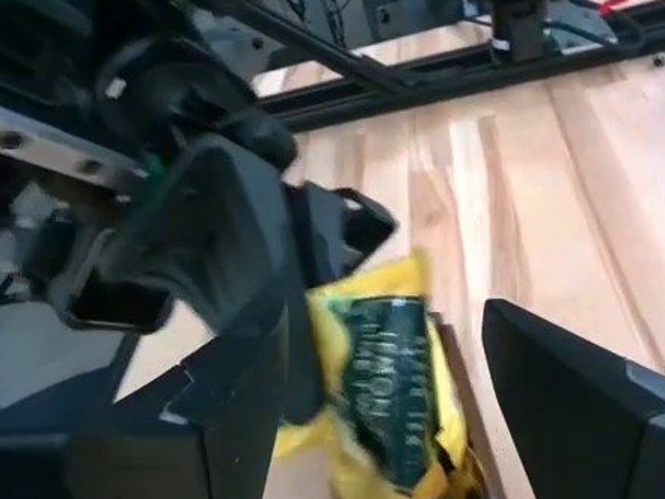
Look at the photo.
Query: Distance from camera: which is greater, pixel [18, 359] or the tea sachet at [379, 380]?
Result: Pixel [18, 359].
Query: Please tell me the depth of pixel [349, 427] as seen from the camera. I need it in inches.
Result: 4.8 inches.
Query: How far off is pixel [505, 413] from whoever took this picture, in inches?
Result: 3.7 inches.
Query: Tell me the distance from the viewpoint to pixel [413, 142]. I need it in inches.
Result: 19.3 inches.
